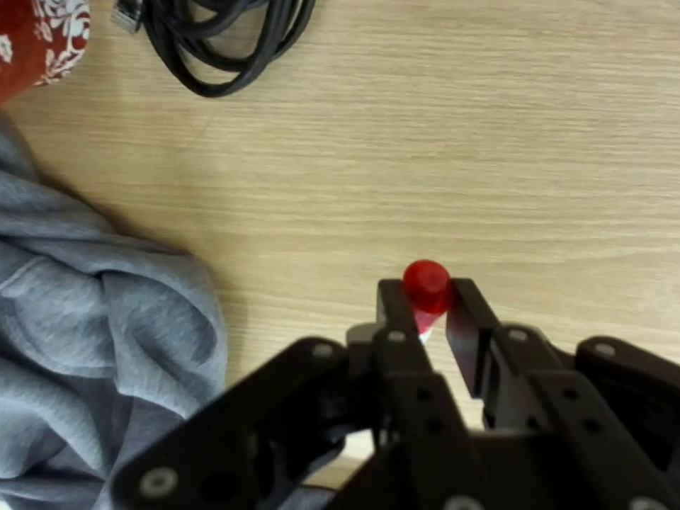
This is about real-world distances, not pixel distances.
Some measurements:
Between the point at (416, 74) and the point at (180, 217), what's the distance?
approx. 154 millimetres
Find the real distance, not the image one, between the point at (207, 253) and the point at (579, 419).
approx. 256 millimetres
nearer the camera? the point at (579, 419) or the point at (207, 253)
the point at (579, 419)
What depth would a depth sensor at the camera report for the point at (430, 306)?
approx. 161 millimetres
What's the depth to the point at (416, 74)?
approx. 246 millimetres
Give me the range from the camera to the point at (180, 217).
approx. 301 millimetres
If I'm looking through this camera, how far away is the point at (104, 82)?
approx. 260 millimetres
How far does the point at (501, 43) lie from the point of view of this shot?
approx. 236 millimetres
